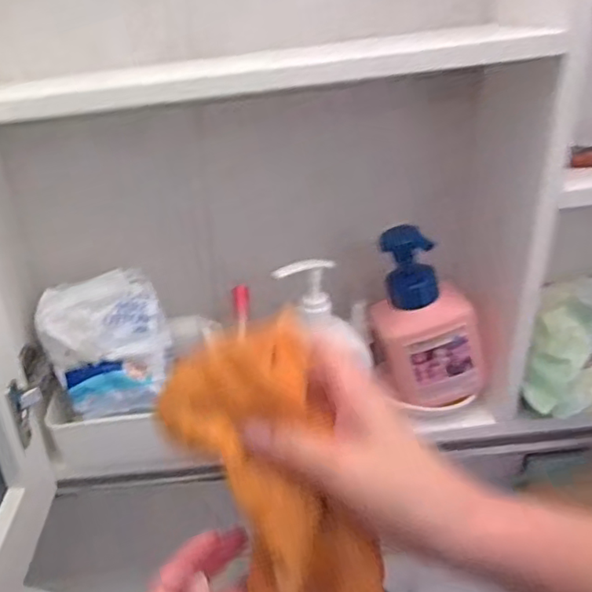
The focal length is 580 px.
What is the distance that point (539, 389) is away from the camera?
571mm

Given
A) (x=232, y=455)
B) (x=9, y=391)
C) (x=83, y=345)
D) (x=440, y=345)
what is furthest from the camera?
(x=440, y=345)

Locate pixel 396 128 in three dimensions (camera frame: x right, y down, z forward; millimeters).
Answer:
(83, -148, 554)

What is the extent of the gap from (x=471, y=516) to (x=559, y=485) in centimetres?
53.8

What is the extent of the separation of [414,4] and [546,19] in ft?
0.373

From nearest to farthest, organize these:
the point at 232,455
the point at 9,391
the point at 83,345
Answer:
1. the point at 232,455
2. the point at 9,391
3. the point at 83,345

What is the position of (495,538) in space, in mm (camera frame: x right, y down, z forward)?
(90, 114, 289)

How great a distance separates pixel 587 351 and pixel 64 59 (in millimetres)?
528

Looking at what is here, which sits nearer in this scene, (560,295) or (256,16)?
(256,16)

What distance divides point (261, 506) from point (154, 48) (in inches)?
15.72

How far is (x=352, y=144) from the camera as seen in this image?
56.3cm

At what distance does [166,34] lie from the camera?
0.507m

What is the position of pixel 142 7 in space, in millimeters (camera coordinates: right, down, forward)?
(-135, -247, 496)

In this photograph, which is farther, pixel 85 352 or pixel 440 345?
pixel 440 345

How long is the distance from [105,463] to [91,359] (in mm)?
125

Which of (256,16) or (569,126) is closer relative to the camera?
(569,126)

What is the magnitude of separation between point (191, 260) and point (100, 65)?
19.9 cm

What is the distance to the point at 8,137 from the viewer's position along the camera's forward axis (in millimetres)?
494

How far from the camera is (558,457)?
29.64 inches

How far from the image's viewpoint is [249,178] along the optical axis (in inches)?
22.18

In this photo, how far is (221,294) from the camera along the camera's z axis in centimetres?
60.0

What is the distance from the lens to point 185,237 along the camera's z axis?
22.83 inches

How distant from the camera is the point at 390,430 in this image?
30.1 cm
